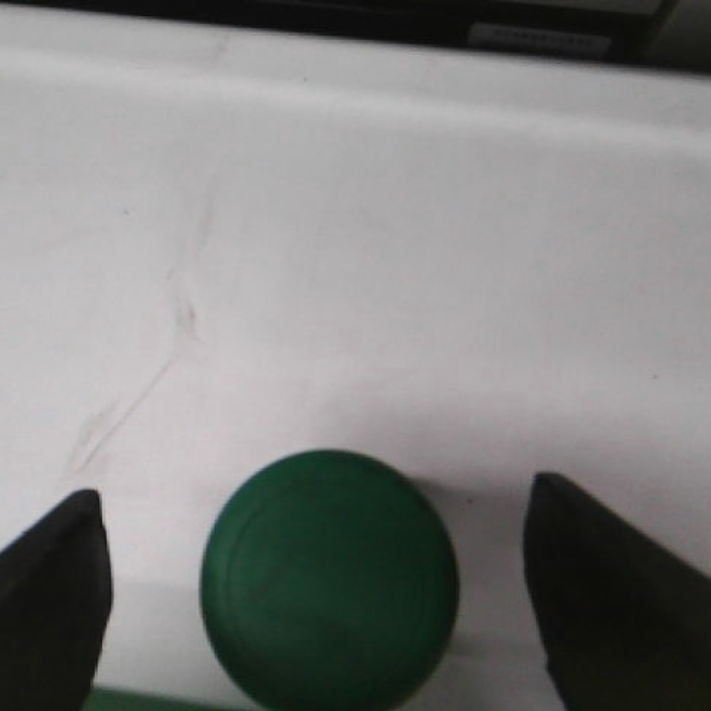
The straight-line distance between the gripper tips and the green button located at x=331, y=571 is 1.5 centimetres.
